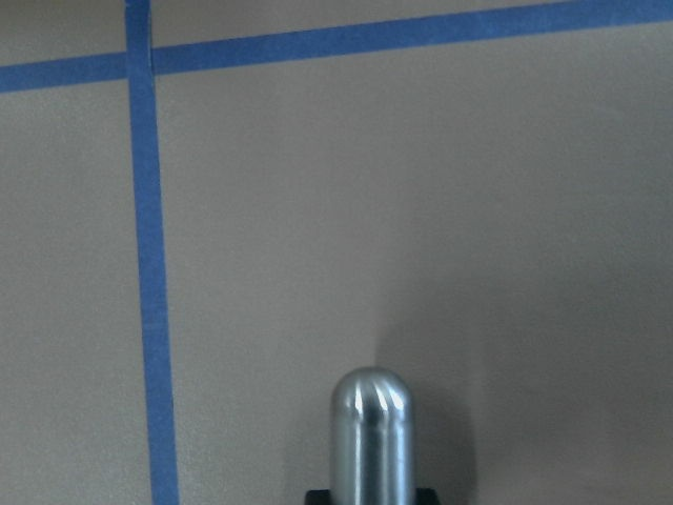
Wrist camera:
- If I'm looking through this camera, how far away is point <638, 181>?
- 6.1 in.
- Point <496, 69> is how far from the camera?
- 6.3 in.
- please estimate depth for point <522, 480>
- 6.3 in.
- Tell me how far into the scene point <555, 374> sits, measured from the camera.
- 6.2 in.
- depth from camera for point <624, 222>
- 6.2 in.
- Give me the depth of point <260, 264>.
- 6.7 in.
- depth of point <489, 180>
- 6.3 in.
